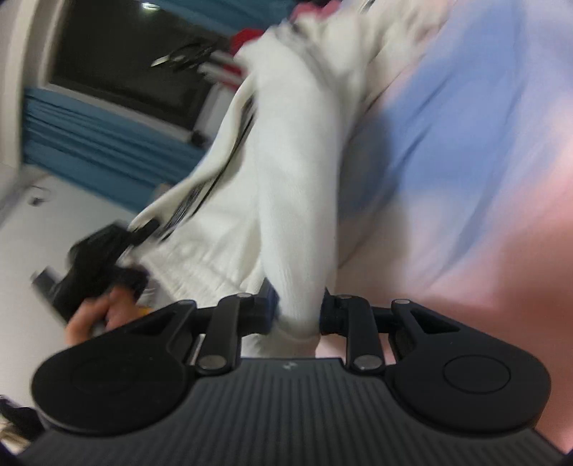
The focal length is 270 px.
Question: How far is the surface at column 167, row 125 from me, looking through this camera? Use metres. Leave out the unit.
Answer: 1.766

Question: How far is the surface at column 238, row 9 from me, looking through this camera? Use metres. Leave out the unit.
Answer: 1.133

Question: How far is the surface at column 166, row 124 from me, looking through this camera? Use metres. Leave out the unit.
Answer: 1.763

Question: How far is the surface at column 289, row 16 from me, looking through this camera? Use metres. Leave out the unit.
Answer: 1.190

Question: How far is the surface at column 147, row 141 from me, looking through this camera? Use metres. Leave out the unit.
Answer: 1.646

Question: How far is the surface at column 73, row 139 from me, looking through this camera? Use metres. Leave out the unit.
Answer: 1.536

